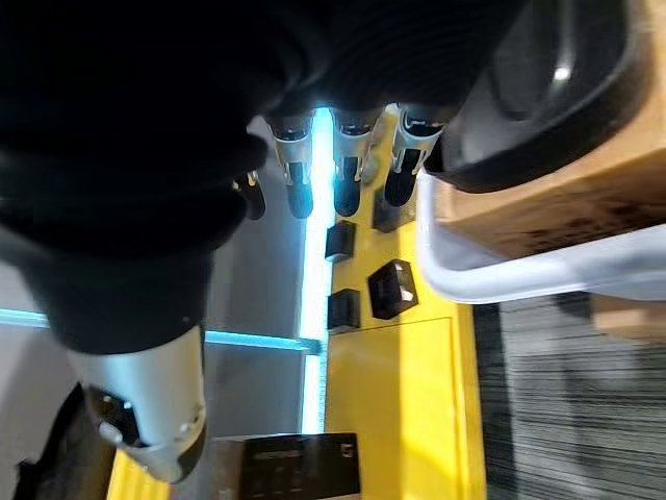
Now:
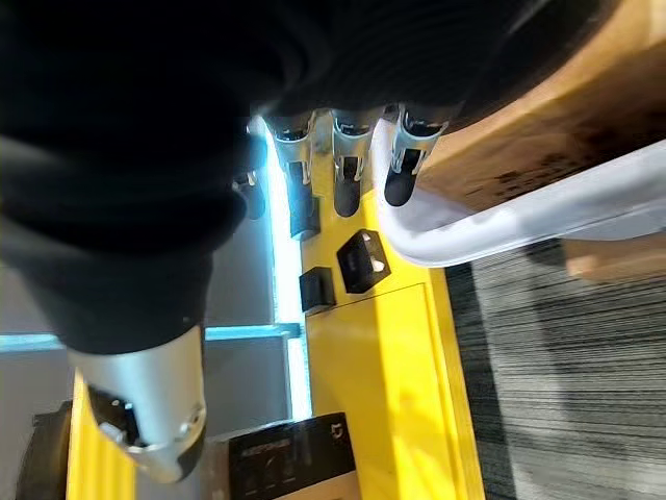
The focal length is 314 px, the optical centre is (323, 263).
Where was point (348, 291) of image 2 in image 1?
[374, 315]
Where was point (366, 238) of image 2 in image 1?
[398, 267]
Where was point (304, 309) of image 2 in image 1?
[328, 328]
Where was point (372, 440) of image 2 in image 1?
[381, 466]
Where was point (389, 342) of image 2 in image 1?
[409, 370]
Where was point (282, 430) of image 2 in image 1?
[294, 441]
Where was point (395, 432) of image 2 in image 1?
[406, 462]
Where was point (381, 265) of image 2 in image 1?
[410, 295]
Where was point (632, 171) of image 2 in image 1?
[640, 245]
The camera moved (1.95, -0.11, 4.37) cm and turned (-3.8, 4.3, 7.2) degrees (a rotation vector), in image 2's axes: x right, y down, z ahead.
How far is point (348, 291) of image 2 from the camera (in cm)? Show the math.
In image 1: (374, 315)
Lens distortion: small
With the camera's turn undone = (374, 315) rotated by (3.8, -4.3, -7.2) degrees = (354, 288)
Disparity in x = 354 − 348 = 6 px, too small to triangulate
Estimated depth ≈ 70.6 cm
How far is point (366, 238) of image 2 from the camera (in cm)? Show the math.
In image 1: (398, 267)
Lens distortion: small
With the camera's turn undone = (398, 267) rotated by (3.8, -4.3, -7.2) degrees = (372, 238)
Disparity in x = 372 − 366 = 6 px, too small to triangulate
Estimated depth ≈ 66.9 cm
